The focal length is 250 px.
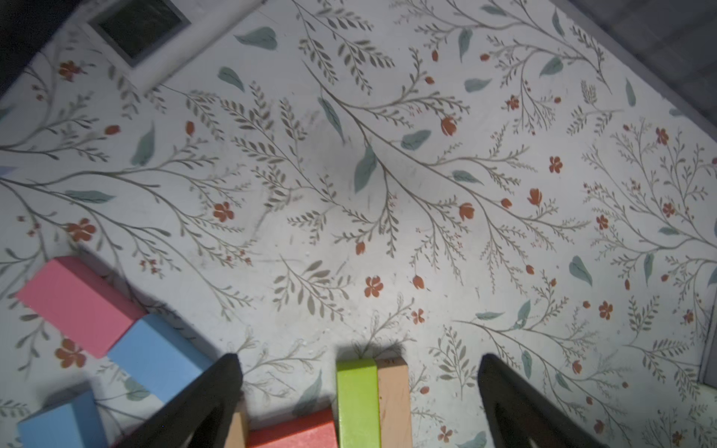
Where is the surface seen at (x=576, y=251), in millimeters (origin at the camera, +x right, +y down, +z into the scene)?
(211, 25, 244)

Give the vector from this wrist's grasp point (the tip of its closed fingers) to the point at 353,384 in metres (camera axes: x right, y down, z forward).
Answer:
(-0.003, 0.059, 0.088)

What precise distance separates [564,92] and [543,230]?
136 mm

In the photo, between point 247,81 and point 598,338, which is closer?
point 247,81

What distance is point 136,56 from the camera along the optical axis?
0.557ft

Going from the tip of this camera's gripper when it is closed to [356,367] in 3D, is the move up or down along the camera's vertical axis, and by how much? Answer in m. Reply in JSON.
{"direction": "down", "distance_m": 0.049}

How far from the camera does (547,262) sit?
0.778 ft

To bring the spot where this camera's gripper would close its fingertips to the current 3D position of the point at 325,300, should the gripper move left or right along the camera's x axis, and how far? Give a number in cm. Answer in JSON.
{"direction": "left", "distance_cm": 2.6}

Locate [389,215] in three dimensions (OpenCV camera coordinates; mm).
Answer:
(26, -6, 212)

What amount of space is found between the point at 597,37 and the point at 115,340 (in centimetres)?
52.0

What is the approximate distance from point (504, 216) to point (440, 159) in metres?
0.078

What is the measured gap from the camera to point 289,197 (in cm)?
19.8

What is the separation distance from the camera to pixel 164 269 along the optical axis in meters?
0.179

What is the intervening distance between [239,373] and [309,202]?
0.125 m

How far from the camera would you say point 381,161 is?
0.214 m

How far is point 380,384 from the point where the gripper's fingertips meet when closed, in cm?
11.2

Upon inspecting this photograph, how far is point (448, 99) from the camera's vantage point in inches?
9.07

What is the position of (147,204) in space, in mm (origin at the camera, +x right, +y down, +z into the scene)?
(-151, -13, 180)

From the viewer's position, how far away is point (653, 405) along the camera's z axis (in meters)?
0.247

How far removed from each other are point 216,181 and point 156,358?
117 millimetres

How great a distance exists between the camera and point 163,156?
18.4 centimetres

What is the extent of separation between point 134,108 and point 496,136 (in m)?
0.299

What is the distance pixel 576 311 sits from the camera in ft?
0.784

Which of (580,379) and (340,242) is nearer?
(340,242)

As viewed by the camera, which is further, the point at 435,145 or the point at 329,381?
the point at 435,145
